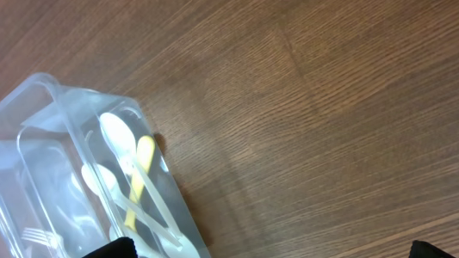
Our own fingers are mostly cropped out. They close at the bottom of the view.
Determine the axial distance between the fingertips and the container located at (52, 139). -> Looks like 25.9 cm.
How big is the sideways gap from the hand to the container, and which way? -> I'd say 28.8 cm left.
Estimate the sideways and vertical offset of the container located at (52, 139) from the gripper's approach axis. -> You'd move 28.8 cm left and 6.5 cm down.
